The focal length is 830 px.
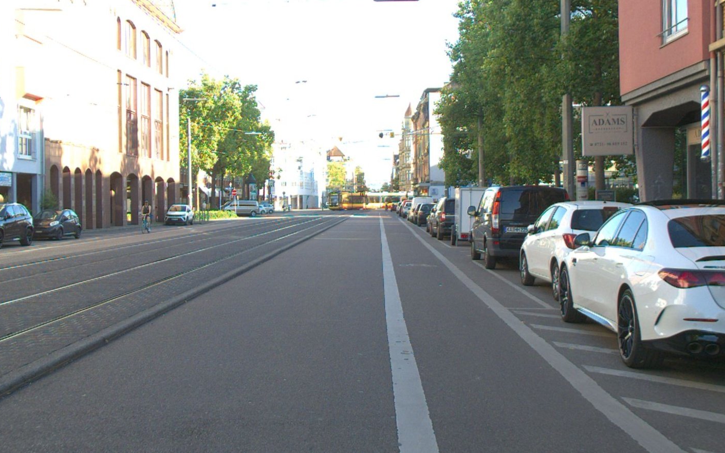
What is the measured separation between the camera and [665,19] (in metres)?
19.9

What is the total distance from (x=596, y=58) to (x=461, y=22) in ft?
75.5

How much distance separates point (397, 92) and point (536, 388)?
49591 mm

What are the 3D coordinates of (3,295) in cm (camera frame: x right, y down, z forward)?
(-576, 106, 1313)

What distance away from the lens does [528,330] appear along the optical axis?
9.98 meters

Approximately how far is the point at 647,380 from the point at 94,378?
4.77 metres

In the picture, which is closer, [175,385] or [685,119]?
[175,385]

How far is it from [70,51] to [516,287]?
4377 centimetres

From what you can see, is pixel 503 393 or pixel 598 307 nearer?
pixel 503 393

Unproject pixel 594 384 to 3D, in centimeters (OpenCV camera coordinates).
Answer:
(191, 124, 701)

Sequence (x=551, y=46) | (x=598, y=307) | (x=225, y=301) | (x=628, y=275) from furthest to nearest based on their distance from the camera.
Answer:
(x=551, y=46), (x=225, y=301), (x=598, y=307), (x=628, y=275)

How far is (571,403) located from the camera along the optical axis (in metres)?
6.45

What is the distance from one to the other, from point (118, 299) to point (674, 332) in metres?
8.42

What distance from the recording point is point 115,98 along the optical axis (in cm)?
5516

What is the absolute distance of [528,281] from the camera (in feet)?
51.1

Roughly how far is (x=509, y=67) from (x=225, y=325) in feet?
77.7

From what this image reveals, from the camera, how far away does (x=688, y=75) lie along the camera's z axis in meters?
18.7

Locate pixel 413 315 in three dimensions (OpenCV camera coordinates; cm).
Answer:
(68, 113, 1122)

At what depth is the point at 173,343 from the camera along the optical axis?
29.0 ft

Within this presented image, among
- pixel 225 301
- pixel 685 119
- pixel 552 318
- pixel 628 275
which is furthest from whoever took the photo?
pixel 685 119

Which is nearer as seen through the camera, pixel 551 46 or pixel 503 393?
pixel 503 393

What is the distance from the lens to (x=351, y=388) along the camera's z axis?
22.5 feet

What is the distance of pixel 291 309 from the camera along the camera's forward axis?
1154cm
